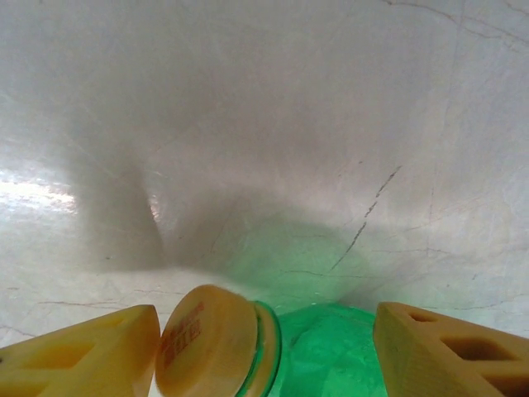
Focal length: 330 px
claw tip to the tan cap at (206, 339) distance (cm): 2
